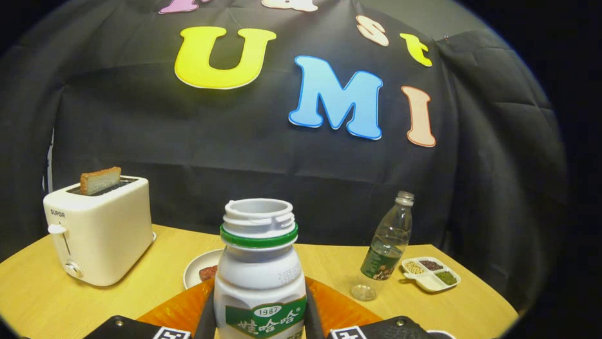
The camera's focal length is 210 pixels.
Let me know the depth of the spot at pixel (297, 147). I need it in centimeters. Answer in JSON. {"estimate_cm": 63.9}
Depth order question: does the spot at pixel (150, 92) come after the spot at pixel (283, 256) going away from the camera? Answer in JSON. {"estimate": true}
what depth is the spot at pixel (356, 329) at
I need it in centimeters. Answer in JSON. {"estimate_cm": 6.2}
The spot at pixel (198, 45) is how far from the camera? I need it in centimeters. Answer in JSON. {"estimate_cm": 52.9}
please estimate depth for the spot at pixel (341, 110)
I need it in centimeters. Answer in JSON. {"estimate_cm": 68.2}
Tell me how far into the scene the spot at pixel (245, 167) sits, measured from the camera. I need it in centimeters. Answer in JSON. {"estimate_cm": 59.5}
